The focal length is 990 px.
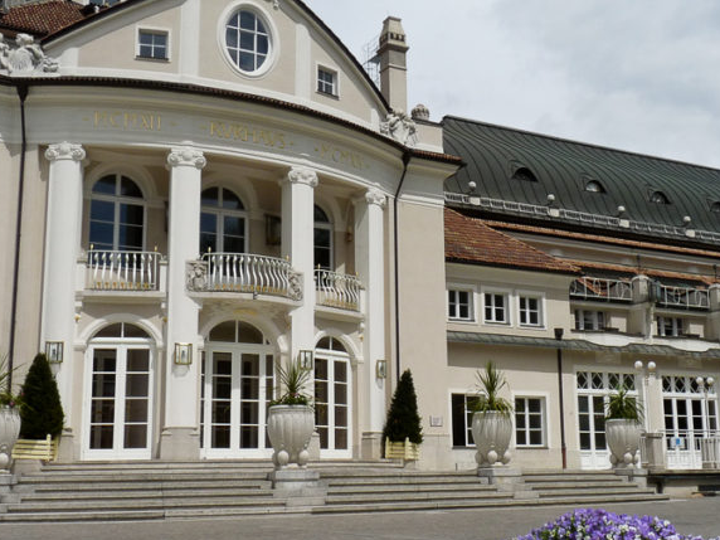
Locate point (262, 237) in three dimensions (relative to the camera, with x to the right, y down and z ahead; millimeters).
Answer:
(-2571, -866, 26760)

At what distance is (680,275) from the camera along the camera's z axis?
40481 mm

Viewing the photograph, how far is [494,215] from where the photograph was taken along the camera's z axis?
38.0 m

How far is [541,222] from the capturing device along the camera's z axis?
39.3 meters

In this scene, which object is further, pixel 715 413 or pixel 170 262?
pixel 715 413

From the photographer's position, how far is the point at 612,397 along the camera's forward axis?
2515cm

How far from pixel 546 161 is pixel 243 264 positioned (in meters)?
22.9

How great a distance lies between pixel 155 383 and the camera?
908 inches

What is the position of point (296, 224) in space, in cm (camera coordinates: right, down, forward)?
(-154, -111, 2461)

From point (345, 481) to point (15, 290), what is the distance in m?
8.39

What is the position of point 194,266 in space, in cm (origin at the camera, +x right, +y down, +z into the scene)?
(-375, -8, 2305)

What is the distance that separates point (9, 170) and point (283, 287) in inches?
263

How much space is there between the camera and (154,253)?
950 inches

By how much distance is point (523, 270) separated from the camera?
1251 inches

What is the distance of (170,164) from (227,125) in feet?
5.69

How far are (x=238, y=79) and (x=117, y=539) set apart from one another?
46.9 feet

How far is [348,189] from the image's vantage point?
27.0m

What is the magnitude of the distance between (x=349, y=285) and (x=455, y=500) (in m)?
7.77

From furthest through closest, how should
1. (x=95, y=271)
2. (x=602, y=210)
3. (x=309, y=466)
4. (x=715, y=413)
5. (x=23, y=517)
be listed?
(x=602, y=210) > (x=715, y=413) > (x=95, y=271) > (x=309, y=466) > (x=23, y=517)

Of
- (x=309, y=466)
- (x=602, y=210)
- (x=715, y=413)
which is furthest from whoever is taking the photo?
(x=602, y=210)

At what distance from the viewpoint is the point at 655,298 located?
3526cm

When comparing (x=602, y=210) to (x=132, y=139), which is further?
(x=602, y=210)

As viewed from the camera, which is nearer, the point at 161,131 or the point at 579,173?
the point at 161,131
